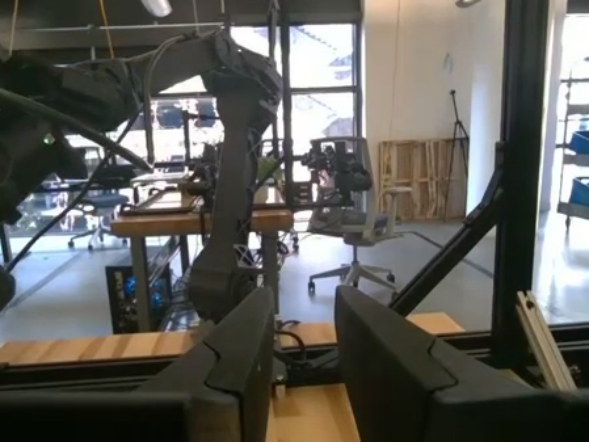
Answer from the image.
(1) From this vantage point, how far off is the point at x=569, y=102? Use m. Answer in JSON.
Solution: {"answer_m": 3.91}
(2) i need the depth for the point at x=484, y=286
Use m. Answer in JSON.
Solution: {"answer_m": 3.05}
(3) How much distance separates the camera from the point at x=99, y=87? Use m. Answer in JSON.
Solution: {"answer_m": 0.33}
(4) Tell me the distance from the camera to the point at x=579, y=283. Use m. Answer in JSON.
Solution: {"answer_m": 2.99}
(5) Let me know the depth of the point at x=324, y=304. Use m. Answer in JSON.
Solution: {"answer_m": 2.84}
(6) Depth estimate for the point at x=205, y=283, please. Use m. Answer in JSON.
Solution: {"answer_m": 0.50}
